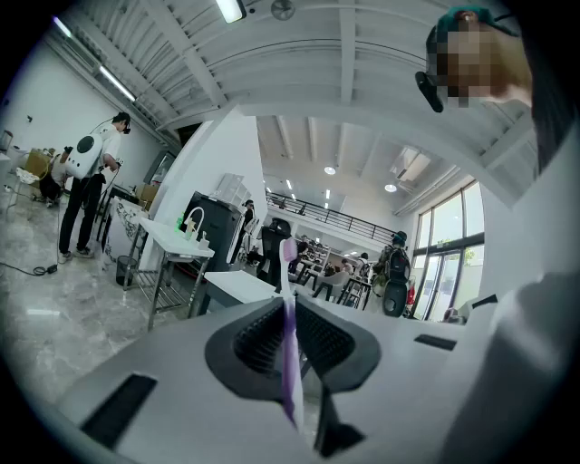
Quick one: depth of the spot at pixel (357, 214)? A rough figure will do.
677 centimeters.
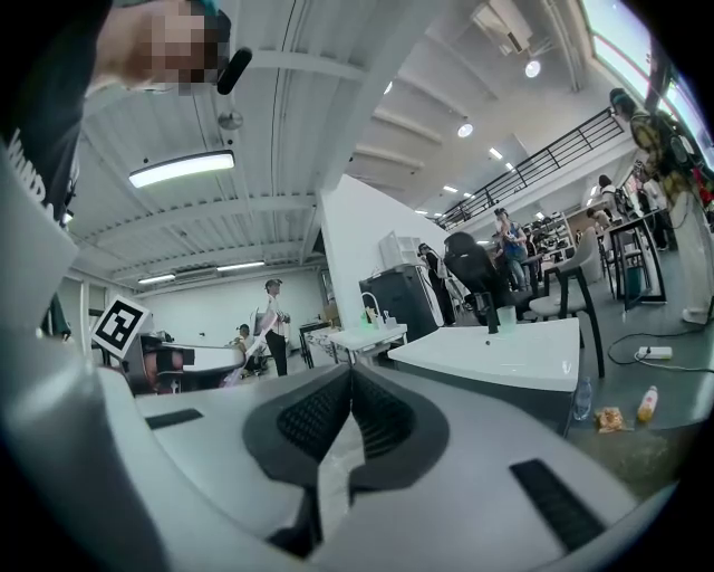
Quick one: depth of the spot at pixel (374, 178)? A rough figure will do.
667 centimeters.
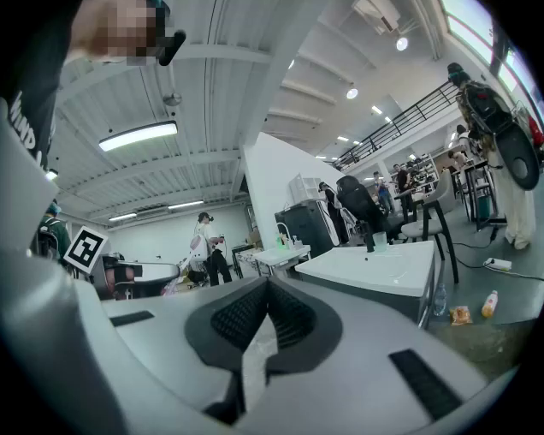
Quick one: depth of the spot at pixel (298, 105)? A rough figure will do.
504 centimeters.
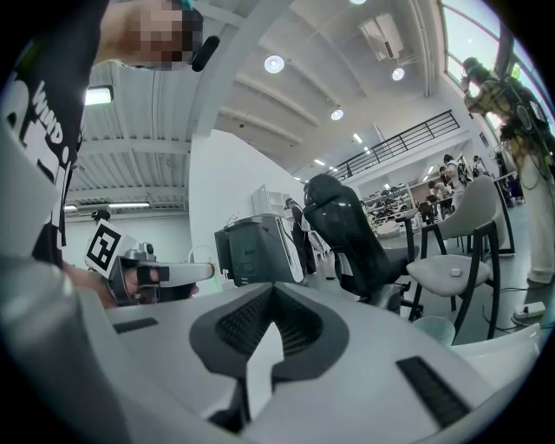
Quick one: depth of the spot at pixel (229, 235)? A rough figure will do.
145 centimeters.
